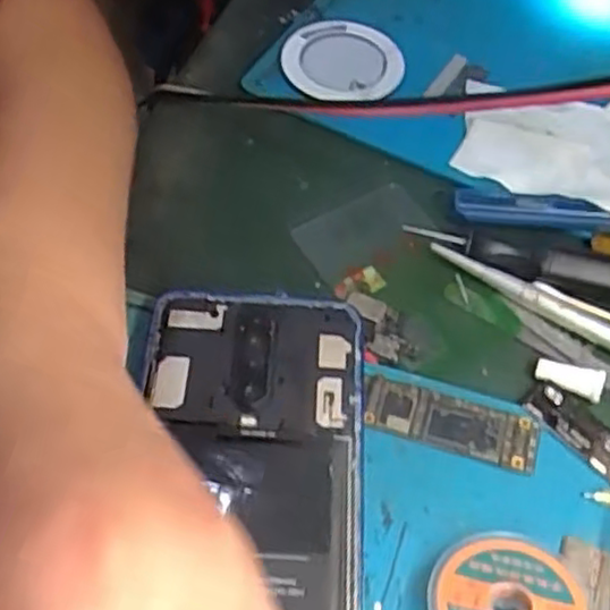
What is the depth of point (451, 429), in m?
0.26
